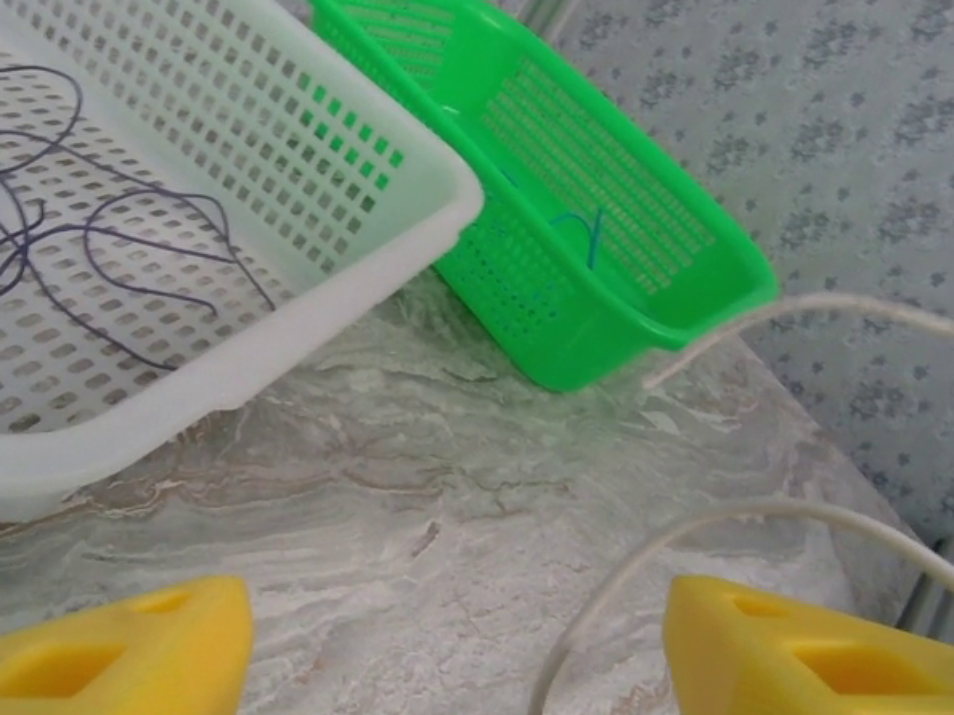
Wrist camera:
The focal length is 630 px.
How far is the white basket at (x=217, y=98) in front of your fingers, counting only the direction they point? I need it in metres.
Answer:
Looks like 0.295 m.
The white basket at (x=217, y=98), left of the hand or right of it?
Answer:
Going by the photo, left.
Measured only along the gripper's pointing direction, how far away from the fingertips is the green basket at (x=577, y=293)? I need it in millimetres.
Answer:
Approx. 255 mm.
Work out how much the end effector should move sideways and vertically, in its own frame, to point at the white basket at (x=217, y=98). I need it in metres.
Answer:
Move the gripper 0.128 m to the left and 0.060 m up.
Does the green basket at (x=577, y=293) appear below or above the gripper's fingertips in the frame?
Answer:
In the frame, the green basket at (x=577, y=293) is above the gripper's fingertips.
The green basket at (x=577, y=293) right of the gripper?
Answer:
Yes
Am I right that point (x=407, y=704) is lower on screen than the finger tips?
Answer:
Yes.
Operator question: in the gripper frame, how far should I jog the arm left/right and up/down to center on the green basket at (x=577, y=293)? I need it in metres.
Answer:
The sideways and vertical offset from the gripper's axis to the green basket at (x=577, y=293) is 0.065 m to the right and 0.035 m down.
